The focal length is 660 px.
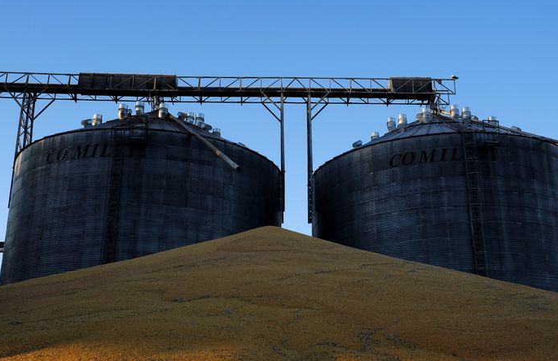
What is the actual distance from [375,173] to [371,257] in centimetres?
1479

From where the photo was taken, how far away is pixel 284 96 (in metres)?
49.4

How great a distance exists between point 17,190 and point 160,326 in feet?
96.2

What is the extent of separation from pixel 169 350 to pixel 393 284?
880 cm

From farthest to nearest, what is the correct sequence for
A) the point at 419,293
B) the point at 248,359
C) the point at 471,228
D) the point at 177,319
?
the point at 471,228 > the point at 419,293 > the point at 177,319 > the point at 248,359

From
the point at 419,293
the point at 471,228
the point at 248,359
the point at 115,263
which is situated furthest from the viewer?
the point at 471,228

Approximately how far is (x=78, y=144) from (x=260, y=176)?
11197 millimetres

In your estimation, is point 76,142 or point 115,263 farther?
point 76,142

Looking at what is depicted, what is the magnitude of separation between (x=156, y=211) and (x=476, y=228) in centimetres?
1743

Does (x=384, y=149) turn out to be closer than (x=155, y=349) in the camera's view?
No

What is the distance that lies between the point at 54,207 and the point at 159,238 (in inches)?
257

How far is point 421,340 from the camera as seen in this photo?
15.1 m

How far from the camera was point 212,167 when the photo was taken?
39202 millimetres

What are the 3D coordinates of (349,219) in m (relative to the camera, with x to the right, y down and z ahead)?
(4.20, 2.32, 39.61)

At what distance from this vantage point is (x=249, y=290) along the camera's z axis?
18.4 metres

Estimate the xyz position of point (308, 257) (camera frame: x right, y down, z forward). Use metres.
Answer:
(1.05, 2.76, 23.72)

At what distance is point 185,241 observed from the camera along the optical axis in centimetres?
3651

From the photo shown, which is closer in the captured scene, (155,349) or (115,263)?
(155,349)

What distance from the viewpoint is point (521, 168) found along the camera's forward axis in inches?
1457

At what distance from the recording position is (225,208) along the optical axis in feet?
127

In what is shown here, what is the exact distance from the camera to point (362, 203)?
39.0 meters

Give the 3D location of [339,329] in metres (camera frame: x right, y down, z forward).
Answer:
(1.41, 3.48, 15.43)

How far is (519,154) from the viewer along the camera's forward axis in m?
37.4
